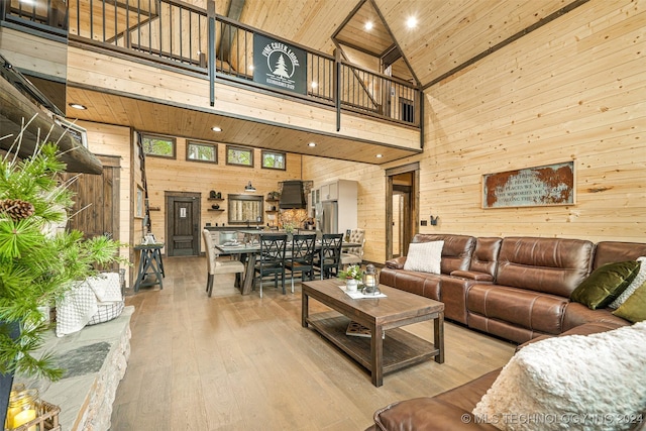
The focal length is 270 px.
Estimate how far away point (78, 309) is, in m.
1.86
